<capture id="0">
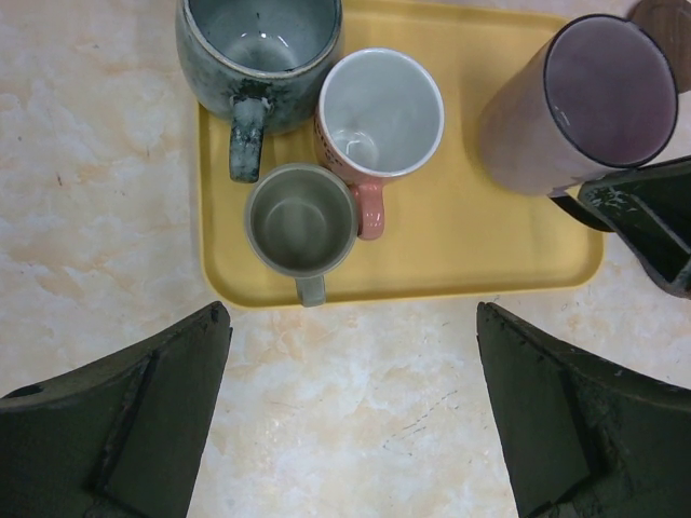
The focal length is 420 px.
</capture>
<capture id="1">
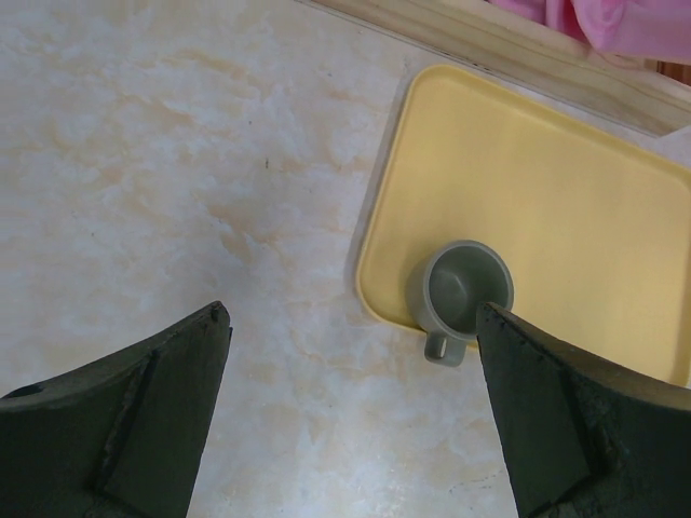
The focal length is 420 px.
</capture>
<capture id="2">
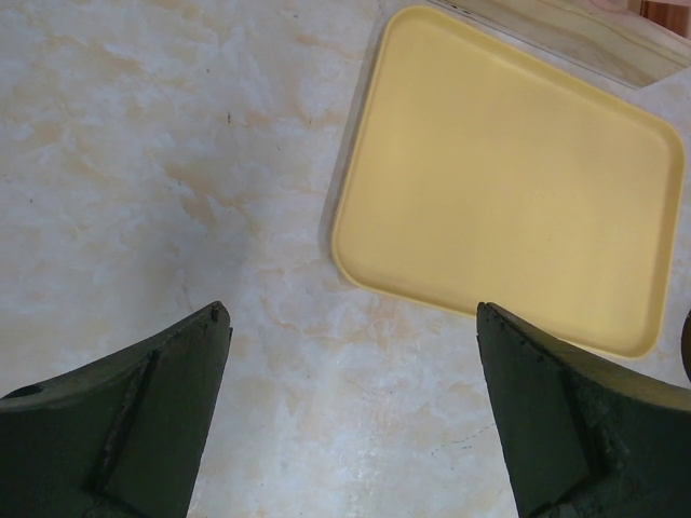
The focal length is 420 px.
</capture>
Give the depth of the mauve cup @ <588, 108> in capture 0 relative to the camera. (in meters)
0.284 metres
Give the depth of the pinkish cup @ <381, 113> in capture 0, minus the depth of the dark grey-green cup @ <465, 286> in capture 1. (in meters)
-0.051 metres
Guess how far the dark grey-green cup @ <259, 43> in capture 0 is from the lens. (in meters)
0.285 metres
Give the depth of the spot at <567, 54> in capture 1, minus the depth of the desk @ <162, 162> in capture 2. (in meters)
0.059 metres
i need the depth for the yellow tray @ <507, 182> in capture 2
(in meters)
0.343 metres
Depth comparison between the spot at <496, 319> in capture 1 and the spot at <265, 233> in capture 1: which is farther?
the spot at <265, 233> in capture 1
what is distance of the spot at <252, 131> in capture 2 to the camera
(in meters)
0.287 metres
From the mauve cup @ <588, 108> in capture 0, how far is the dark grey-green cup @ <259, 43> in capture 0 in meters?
0.229 metres
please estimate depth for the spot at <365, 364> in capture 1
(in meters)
0.312 metres
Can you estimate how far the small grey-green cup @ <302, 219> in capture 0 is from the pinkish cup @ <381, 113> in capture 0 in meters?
0.087 metres
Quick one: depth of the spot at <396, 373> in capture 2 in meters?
0.309 metres
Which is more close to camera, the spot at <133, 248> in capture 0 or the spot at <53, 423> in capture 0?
the spot at <53, 423> in capture 0
